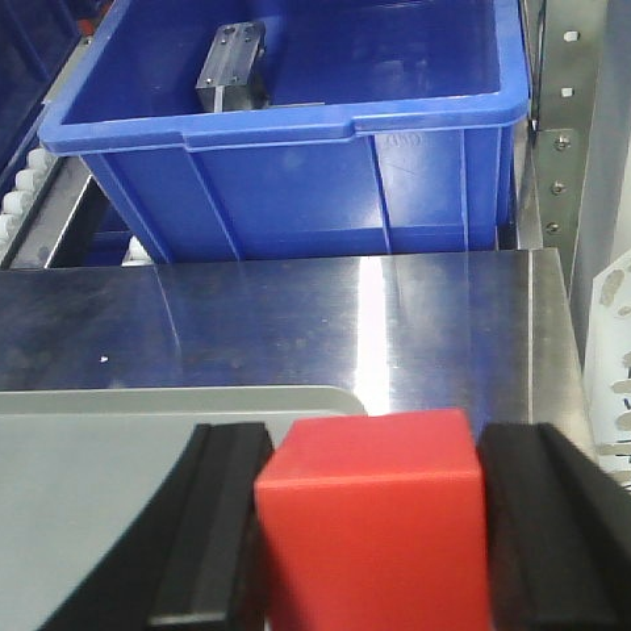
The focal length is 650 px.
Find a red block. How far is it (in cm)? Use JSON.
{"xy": [370, 500], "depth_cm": 9.6}
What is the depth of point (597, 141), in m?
0.788
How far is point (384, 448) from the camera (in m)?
0.108
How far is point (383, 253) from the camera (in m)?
0.572
